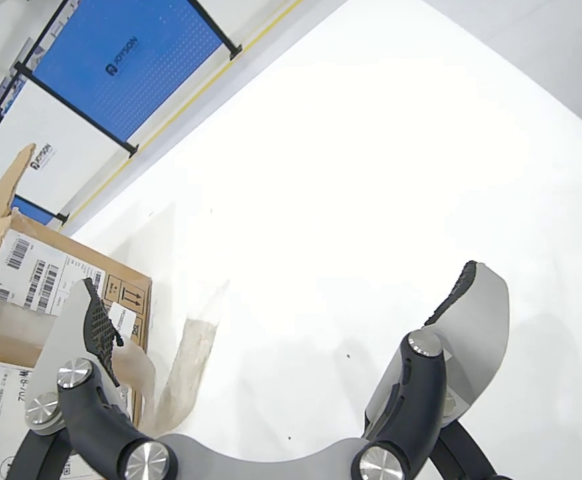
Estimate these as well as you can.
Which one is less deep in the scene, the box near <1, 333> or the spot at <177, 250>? box near <1, 333>
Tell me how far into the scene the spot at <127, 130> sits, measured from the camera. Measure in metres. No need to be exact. 3.00
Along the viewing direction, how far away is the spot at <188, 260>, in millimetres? 362
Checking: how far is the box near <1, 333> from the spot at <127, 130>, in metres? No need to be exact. 3.29
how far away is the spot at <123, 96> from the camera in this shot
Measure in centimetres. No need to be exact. 277
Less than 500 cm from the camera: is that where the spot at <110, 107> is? Yes.
